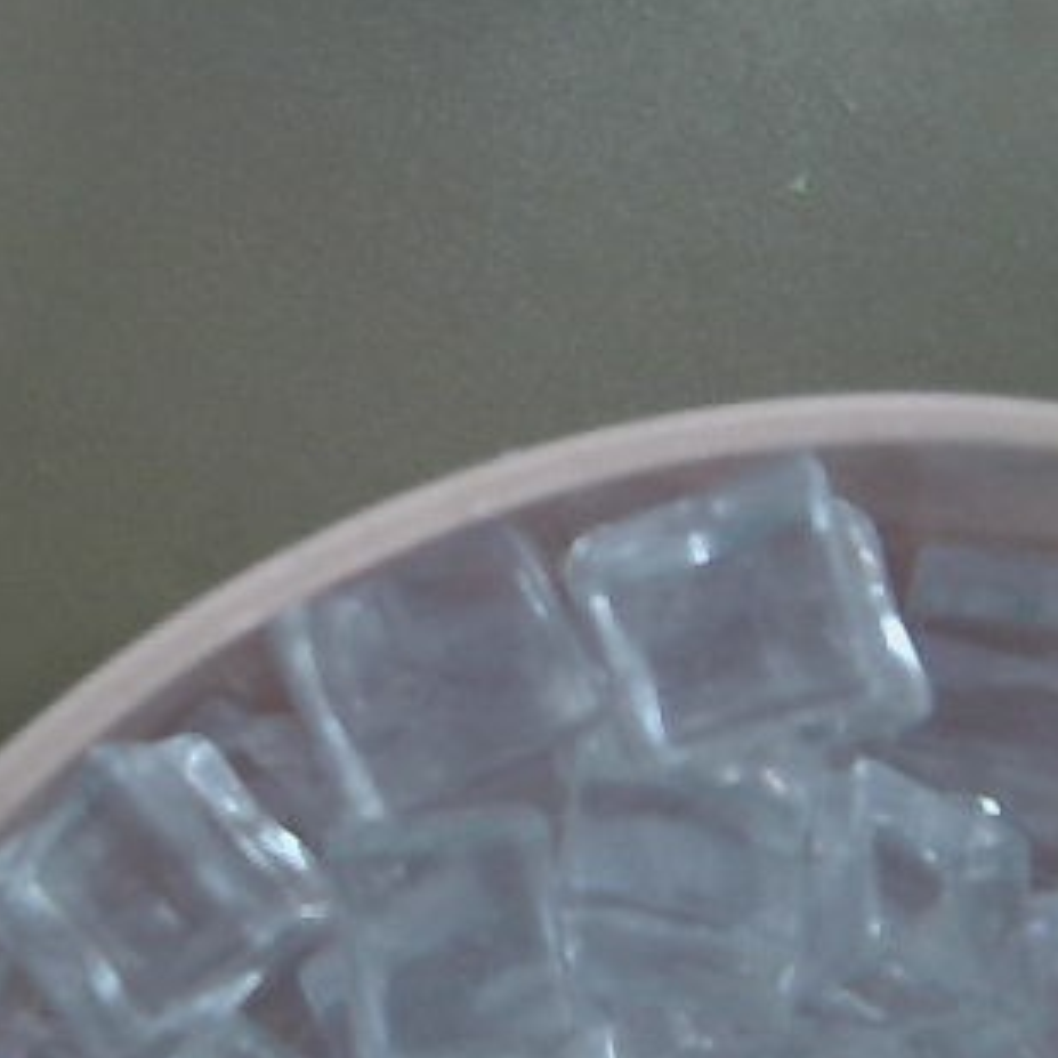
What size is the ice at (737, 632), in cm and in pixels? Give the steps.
True size ≈ 3.1 cm
Edges: (613, 677), (884, 579)
Size in the image = √((884 − 613)² + (677 − 579)²) = 288 px
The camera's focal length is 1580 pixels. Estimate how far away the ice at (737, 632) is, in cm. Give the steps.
Distance from the camera = focal length × true size / size in the image = 1580 × 3.1 / 288 = 17.0 cm
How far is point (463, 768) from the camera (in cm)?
16.1
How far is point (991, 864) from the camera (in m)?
0.165
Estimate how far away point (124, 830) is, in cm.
15.6
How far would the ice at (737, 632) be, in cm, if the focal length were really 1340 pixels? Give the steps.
Distance from the camera = focal length × true size / size in the image = 1340 × 3.1 / 288 = 14.4 cm
